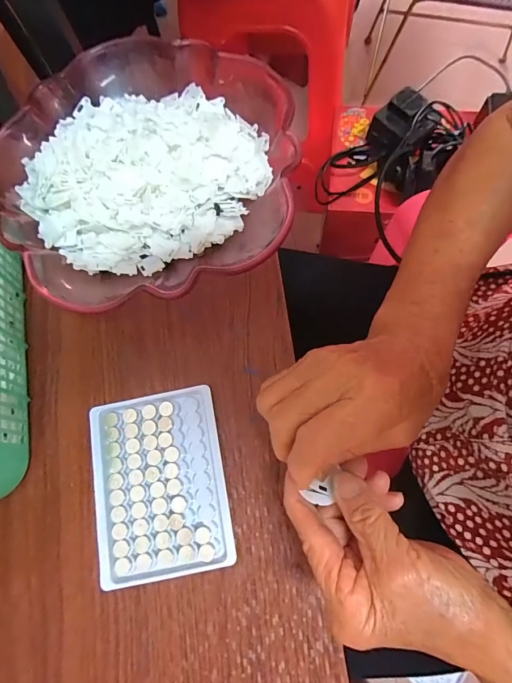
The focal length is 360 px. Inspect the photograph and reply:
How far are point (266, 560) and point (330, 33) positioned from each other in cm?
75.2

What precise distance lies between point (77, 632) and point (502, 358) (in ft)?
1.21

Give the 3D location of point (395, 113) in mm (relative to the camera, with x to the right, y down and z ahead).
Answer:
(198, -324, 517)

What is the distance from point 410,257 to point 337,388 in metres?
0.13

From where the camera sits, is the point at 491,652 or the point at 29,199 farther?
the point at 29,199

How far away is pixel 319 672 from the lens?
243 mm

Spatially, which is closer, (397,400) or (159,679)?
(397,400)

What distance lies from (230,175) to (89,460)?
263 mm

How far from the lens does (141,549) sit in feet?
0.86

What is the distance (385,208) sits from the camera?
53.3 cm

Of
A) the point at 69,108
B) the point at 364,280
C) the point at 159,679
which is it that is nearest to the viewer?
the point at 159,679

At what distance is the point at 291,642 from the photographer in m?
0.25

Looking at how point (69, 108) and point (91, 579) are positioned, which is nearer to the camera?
point (91, 579)

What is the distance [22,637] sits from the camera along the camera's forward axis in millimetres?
261

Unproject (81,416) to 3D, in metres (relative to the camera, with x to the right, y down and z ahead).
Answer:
(-0.144, 0.062, 0.302)

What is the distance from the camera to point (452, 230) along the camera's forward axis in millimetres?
248

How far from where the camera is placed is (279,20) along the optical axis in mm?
582

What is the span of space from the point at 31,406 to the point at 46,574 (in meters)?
0.13

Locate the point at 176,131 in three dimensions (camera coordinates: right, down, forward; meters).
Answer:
(-0.068, -0.180, 0.314)

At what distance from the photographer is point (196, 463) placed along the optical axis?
280 mm

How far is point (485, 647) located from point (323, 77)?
2.607ft

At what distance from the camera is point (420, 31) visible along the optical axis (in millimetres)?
1027

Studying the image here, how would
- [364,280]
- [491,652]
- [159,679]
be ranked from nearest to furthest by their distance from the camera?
[491,652] < [159,679] < [364,280]
